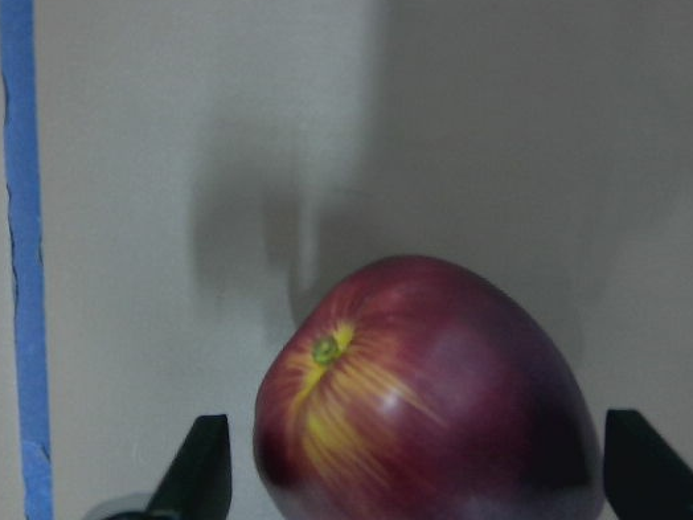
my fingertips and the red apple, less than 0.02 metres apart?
nope

